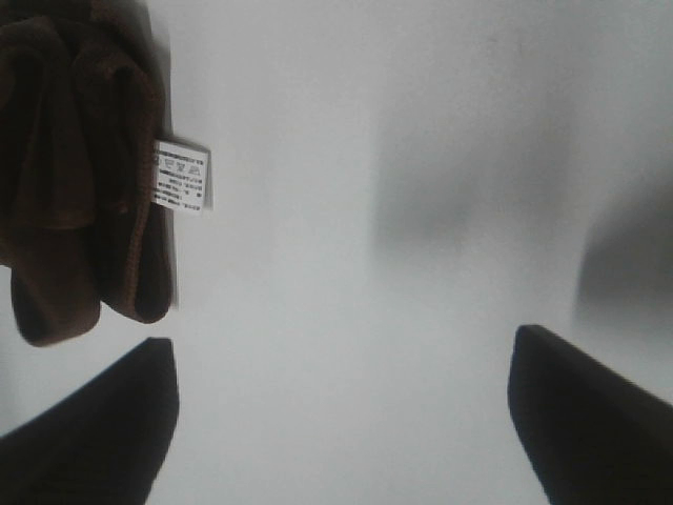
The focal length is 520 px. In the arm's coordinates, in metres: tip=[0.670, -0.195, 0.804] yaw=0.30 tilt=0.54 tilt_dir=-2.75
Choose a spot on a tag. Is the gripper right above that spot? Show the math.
Tag: at (180, 176)
Going straight down, the gripper lands at: (422, 276)
Offset right in the image ~ -0.101 m
Offset up in the image ~ 0.016 m
Image right, in the arm's axes = (cos(yaw), sin(yaw)) = (cos(0.30), sin(0.30)) = (0.955, 0.296)
Image up, in the arm's axes = (-sin(yaw), cos(yaw)) = (-0.296, 0.955)
Move = offset right * image right + offset up * image up = -0.101 * (0.955, 0.296) + 0.016 * (-0.296, 0.955) = (-0.101, -0.015) m
Goal = tip + move = (0.670, -0.195) + (-0.101, -0.015) = (0.569, -0.210) m
Length of the move = sqrt((-0.101)**2 + (-0.015)**2) = 0.102 m
Lined up (within 0.02 m)? 0.102 >= 0.02, so no
